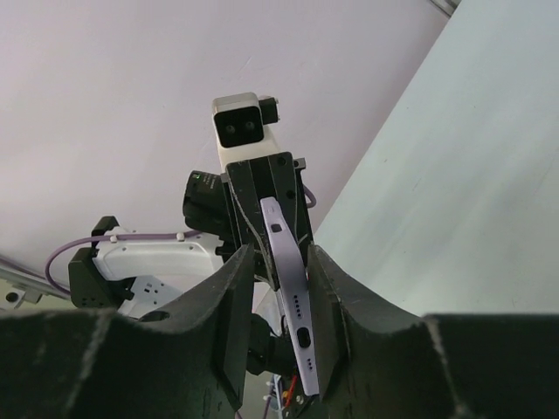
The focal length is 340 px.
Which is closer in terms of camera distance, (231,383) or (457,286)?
(231,383)

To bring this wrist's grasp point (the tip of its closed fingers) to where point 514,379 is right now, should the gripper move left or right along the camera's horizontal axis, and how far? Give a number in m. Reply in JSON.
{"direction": "right", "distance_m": 0.022}

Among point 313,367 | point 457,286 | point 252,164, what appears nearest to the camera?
point 313,367

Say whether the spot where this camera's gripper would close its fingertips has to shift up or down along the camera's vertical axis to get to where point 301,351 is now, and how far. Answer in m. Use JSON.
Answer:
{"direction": "down", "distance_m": 0.046}

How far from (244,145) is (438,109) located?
0.46m

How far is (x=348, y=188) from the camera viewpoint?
817 millimetres

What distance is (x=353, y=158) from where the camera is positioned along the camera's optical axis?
33.76 inches

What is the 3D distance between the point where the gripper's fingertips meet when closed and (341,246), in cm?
59.0

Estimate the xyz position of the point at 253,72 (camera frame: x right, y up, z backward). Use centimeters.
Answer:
(-6.6, 30.9, -75.9)

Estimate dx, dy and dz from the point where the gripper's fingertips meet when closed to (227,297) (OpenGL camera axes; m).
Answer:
(-0.013, -0.005, 0.061)

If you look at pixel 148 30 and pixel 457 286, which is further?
pixel 148 30

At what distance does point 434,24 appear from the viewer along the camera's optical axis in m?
0.78

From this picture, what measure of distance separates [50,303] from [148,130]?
51.8 centimetres

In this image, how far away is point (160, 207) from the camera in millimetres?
827

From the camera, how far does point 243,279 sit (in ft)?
0.35

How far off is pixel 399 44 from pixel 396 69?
2.16 inches

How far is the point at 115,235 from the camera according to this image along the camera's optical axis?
1.551ft

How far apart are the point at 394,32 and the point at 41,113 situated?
798 millimetres

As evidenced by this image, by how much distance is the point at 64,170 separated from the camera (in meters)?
0.77

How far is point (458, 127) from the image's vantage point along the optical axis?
0.55 m

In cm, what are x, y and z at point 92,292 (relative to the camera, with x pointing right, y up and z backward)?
(-26.2, -11.1, -46.3)

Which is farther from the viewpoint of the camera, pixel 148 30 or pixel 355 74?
pixel 355 74

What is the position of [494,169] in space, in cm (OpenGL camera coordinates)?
(27.7, 5.5, -44.4)

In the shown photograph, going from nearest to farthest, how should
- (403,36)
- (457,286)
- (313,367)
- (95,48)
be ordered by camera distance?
(313,367) → (457,286) → (95,48) → (403,36)

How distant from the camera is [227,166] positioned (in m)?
0.30

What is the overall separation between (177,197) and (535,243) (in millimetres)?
705

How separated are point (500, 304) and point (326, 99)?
0.58 m
